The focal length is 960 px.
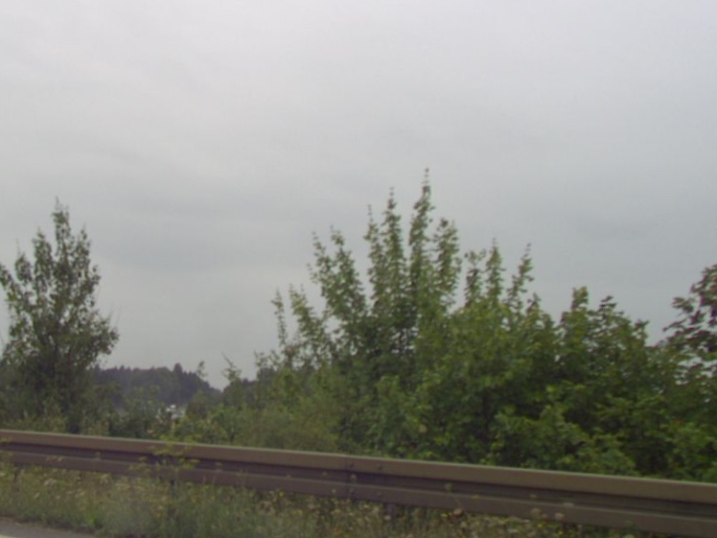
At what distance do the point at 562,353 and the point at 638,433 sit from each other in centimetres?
107

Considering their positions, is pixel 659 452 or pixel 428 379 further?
pixel 428 379

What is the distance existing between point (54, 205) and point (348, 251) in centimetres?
617

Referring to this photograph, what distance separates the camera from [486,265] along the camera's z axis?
40.7 feet

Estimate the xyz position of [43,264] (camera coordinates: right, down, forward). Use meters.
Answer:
(-5.37, -0.11, 15.83)

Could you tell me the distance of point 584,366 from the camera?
9.58m

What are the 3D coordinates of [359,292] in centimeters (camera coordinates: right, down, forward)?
(-1, 30, 1257)

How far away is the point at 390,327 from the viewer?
12.0 metres

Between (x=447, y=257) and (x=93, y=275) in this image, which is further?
(x=93, y=275)

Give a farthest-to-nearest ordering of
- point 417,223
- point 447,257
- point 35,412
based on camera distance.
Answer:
point 35,412 > point 417,223 > point 447,257

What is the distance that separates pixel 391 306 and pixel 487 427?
2701mm

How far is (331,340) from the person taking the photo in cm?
1317

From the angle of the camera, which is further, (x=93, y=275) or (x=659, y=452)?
(x=93, y=275)

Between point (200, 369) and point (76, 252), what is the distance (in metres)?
2.93

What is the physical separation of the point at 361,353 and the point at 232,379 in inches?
141

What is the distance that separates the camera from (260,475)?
7.12m

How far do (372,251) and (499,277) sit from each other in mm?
1695

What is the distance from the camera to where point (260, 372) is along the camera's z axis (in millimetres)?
14946

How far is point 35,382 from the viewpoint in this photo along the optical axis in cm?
1539

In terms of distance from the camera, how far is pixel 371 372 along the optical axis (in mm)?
12301

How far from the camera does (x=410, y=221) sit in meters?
13.4

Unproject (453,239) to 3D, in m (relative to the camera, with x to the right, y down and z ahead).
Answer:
(1.11, -0.34, 12.44)

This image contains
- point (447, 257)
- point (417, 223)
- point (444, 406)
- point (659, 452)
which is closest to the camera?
point (659, 452)
